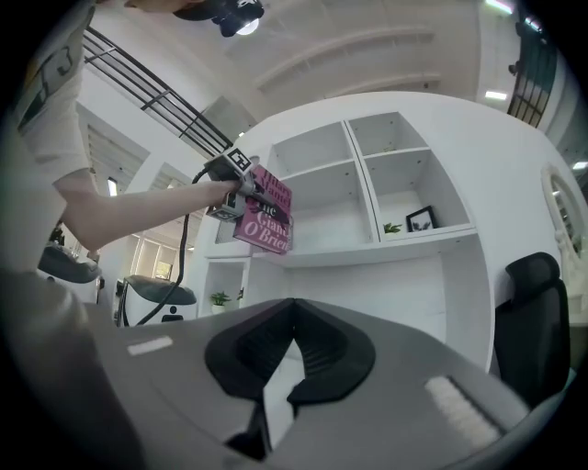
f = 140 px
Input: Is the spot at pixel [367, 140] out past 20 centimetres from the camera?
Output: Yes
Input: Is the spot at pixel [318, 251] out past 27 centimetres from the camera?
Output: Yes
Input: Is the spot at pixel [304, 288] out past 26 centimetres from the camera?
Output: Yes
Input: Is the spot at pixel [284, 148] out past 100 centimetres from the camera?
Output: No
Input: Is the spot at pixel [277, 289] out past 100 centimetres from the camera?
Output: No
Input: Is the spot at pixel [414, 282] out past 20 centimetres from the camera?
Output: Yes
